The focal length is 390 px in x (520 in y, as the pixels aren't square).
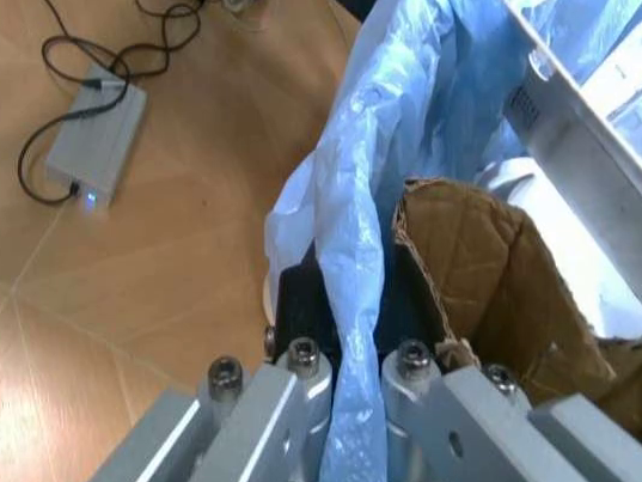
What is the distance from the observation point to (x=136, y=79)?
3.409 feet

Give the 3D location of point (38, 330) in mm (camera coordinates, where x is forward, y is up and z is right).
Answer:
(725, -131, -551)

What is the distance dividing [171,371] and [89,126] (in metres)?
0.468

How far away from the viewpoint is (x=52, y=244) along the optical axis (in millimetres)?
791

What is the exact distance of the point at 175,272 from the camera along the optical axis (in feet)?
2.969

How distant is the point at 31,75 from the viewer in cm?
89.6

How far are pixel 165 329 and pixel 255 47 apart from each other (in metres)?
0.806

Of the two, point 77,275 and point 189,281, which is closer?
point 77,275

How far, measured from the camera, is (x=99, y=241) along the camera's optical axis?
84.3 centimetres

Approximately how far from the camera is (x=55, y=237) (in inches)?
31.49

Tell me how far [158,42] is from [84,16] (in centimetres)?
19.0

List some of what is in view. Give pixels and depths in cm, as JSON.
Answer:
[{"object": "power adapter", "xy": [99, 148], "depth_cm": 87.4}]

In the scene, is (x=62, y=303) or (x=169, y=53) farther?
(x=169, y=53)

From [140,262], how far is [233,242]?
236mm

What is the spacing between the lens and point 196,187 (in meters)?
1.017

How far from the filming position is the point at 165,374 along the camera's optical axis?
0.811 meters

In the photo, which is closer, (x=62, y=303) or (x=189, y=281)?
(x=62, y=303)

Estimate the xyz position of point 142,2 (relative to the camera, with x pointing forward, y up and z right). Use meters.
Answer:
(1.142, 0.529, -0.529)
